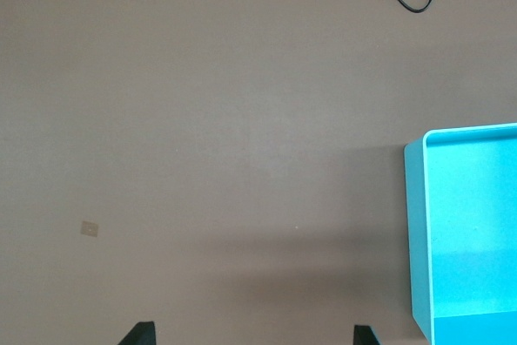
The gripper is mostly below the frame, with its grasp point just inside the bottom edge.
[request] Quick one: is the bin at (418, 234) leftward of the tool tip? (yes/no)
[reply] No
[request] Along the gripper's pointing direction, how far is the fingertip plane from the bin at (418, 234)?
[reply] The bin at (418, 234) is 34.7 cm ahead.
